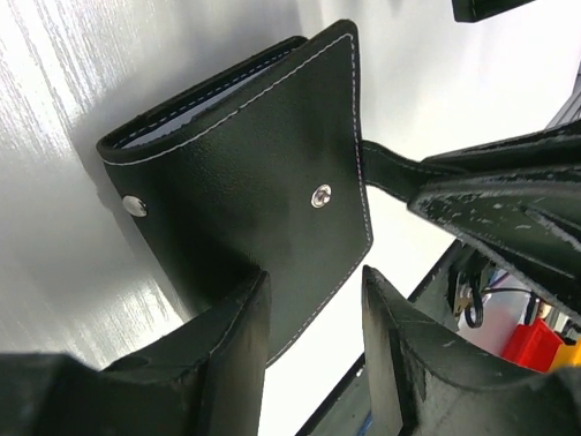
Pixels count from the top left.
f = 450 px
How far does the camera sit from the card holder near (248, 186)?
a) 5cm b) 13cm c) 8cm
b
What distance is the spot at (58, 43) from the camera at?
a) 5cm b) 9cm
b
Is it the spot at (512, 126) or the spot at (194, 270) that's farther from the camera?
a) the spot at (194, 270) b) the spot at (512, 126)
b
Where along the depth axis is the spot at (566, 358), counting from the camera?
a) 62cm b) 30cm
a
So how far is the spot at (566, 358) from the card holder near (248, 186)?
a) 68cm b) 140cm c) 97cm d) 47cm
a
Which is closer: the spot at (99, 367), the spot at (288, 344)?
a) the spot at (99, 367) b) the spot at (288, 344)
a
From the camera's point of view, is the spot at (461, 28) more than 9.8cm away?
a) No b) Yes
b
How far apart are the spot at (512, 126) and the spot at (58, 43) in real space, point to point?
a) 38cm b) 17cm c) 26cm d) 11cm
a
